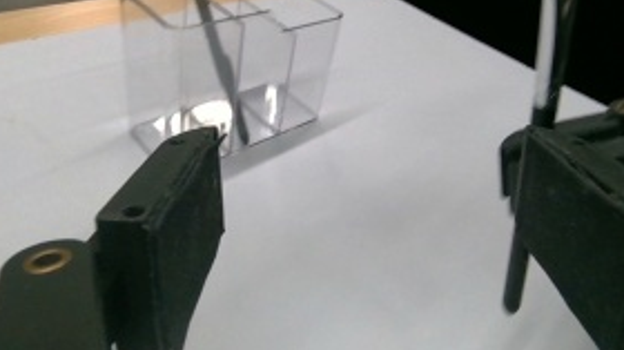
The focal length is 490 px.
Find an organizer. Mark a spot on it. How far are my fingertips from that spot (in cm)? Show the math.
Where the fingertips would meet: at (360, 163), depth ≈ 11.4 cm
Organizer: at (228, 50), depth ≈ 26.5 cm
Ahead = object depth − fingertip depth = 26.5 − 11.4 = 15.1 cm
Right of the fingertips ≈ -6.0 cm
Down from the fingertips ≈ -5.2 cm
Distance = √(ahead² + right² + down²) = √(15.1² + (-6.0)² + (-5.2)²) = 17.1 cm
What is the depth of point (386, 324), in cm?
24.1
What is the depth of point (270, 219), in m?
0.282
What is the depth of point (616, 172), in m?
0.080
